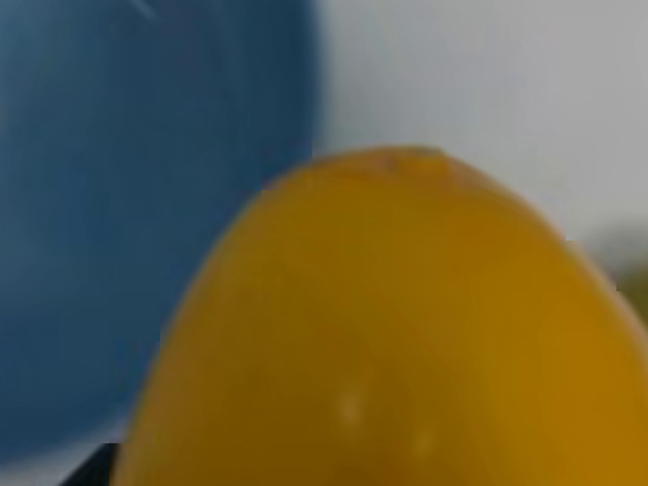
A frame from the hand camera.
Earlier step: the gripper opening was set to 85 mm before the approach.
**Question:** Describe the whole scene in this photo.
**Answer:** A large, smooth, rounded yellow-orange object fills the lower part of the view, very close to the camera. Behind it on the left is a blurry blue object with a curved edge, resting on a pale surface. A small dark shape shows at the lower left, and there is a blurry greenish patch at the right edge.

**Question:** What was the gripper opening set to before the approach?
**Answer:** 85 mm

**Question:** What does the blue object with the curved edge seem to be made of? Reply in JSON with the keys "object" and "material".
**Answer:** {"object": "blue object with a curved edge", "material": "unclear, possibly plastic or ceramic"}

**Question:** what depth is the point near (46,170) at
(in centimeters) Answer in a sentence.
**Answer:** The point near (46,170) is at a depth of 32.2 centimeters.

**Question:** distance from the point near (46,170) to the point at (503,3)? (in centimeters) Answer in a sentence.
**Answer:** The straight-line distance between the point near (46,170) and the point at (503,3) is 16.2 centimeters.

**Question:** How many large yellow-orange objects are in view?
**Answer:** There is one large yellow-orange object.

